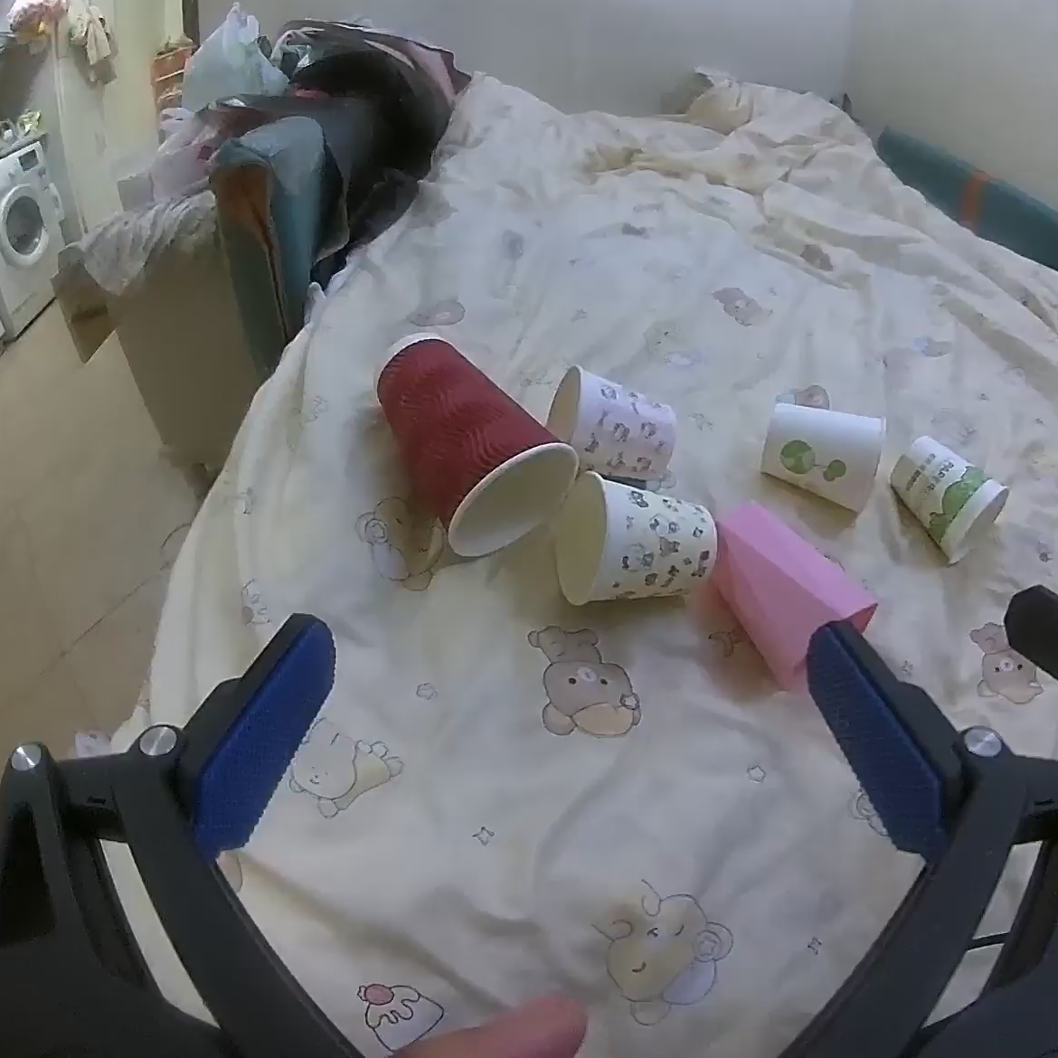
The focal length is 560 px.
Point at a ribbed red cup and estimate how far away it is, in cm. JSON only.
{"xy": [482, 464], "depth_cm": 27.9}
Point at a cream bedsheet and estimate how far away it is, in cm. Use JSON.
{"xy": [452, 855], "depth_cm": 18.3}
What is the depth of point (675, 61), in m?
1.345
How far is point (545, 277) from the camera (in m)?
0.578
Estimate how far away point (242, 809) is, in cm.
6.1
